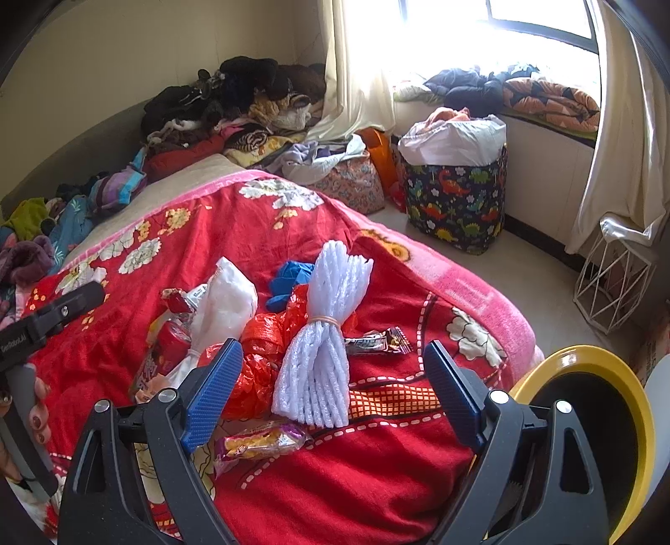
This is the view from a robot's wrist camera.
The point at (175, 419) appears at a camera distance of 6 centimetres.
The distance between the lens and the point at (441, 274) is 30 centimetres.
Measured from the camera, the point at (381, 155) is 142 centimetres away.
